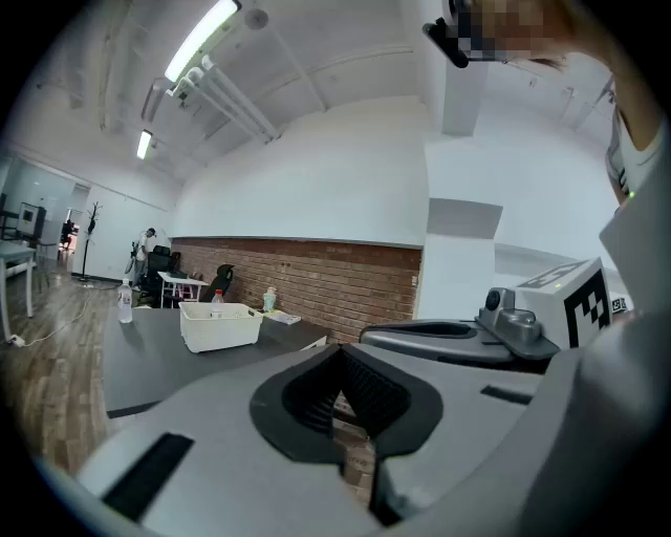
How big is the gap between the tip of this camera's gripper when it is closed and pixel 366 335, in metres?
0.01

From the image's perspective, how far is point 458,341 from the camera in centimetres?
8.8

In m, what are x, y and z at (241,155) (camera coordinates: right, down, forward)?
(-1.486, -1.730, 1.953)

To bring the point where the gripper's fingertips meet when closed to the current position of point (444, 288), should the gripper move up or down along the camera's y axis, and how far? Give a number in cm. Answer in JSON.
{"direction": "down", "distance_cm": 6.9}

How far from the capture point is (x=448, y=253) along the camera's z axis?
0.79 m

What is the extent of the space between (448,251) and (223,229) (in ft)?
7.56

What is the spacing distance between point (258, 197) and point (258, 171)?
0.44 m

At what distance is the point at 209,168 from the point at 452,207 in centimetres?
412.7

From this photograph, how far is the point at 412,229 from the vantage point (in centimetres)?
95.3

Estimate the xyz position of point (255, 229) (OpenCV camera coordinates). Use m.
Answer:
(-0.831, -0.383, 1.486)

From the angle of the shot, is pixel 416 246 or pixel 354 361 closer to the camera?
pixel 354 361

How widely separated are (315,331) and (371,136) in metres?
1.69

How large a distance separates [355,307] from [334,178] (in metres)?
1.05

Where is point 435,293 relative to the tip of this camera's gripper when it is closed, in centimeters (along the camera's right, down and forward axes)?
(53.4, 9.2, 68.0)

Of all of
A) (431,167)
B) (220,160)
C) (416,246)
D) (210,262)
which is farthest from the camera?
(220,160)

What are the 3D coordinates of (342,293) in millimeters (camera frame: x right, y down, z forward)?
(39, 202, 1200)

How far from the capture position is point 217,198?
6.479 ft

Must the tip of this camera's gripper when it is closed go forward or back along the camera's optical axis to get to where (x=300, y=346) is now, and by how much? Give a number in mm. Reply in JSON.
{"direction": "forward", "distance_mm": 692}

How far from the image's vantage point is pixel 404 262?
1.06 meters

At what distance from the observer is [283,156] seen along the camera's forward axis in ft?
5.03

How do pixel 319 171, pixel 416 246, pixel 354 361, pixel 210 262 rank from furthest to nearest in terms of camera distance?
pixel 210 262
pixel 319 171
pixel 416 246
pixel 354 361

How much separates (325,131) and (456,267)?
174.7 cm

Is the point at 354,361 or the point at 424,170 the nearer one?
the point at 354,361

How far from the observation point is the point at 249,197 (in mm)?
1632

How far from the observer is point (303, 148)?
1.44 meters

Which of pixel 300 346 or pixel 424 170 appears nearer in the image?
pixel 300 346

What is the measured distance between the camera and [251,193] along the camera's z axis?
5.351ft
